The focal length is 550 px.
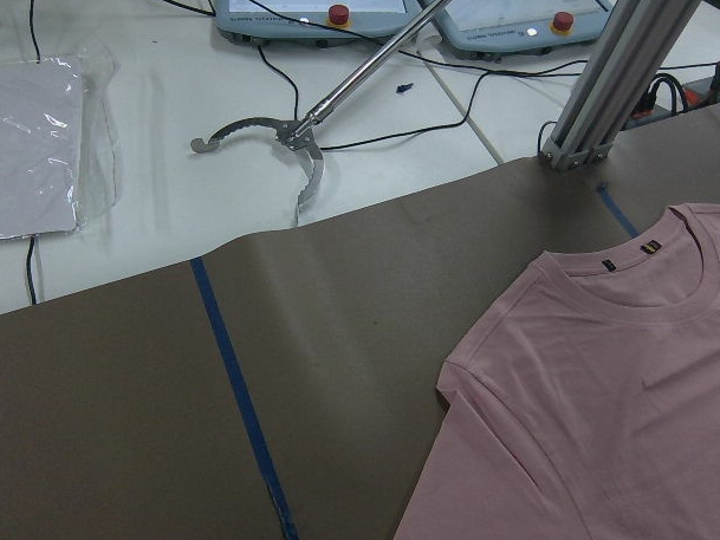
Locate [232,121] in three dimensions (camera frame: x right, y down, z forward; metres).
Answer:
(-0.167, -0.195, 0.719)

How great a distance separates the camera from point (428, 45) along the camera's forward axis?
2.764 ft

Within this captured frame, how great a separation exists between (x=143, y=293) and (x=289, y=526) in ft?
0.718

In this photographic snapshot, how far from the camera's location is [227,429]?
1.314 ft

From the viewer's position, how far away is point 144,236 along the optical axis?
60.9 cm

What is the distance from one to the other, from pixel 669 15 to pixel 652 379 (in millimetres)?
293

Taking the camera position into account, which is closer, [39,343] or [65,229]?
[39,343]

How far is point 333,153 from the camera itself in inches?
27.73

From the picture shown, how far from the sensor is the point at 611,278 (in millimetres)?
502

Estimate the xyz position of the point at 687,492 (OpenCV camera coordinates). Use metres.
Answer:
(0.240, 0.163, 0.402)

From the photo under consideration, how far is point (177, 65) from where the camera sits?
76.9 centimetres

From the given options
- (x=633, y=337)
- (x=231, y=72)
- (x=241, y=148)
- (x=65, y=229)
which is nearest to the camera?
(x=633, y=337)

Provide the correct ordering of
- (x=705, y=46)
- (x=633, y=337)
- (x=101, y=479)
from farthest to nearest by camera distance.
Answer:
(x=705, y=46) > (x=633, y=337) > (x=101, y=479)

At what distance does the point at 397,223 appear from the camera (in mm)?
516

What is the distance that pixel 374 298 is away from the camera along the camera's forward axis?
471mm

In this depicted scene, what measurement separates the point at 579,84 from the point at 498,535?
1.281 feet

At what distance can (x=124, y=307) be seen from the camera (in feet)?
1.460

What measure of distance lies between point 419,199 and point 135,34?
0.539m

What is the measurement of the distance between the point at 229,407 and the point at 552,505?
0.799 ft

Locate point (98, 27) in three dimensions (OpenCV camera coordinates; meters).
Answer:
(-0.381, -0.354, 0.800)

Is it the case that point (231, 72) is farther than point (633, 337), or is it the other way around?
point (231, 72)

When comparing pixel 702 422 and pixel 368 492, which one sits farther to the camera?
pixel 702 422

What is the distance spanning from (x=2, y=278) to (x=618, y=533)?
0.606 metres
